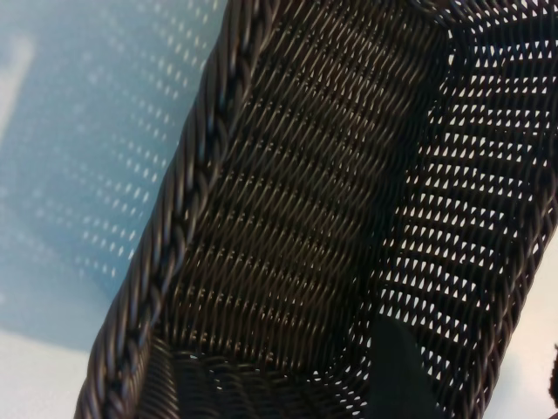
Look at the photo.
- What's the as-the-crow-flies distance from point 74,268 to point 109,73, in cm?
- ~11.2 centimeters
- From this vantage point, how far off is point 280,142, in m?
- ~0.287 meters
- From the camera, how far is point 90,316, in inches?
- ~10.6 inches
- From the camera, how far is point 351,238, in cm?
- ~32.8 centimeters
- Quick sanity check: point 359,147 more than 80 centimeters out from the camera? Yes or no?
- no
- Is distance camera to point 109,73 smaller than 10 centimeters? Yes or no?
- no
